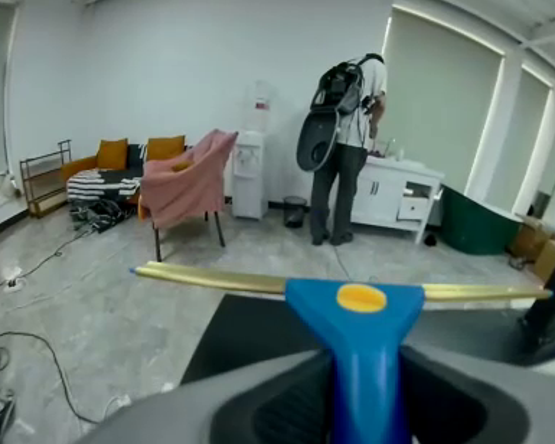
Q: Is it the case that the spot @ (346, 150) is closer to the camera than the surface at (425, 252)? True or false?
A: true
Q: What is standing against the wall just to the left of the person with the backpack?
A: It is a white water dispenser.
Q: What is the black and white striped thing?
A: A striped cloth
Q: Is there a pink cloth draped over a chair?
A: Yes, a pink cloth is draped over a chair.
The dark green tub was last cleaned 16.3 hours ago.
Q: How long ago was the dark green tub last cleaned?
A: The dark green tub was last cleaned 16.3 hours ago.
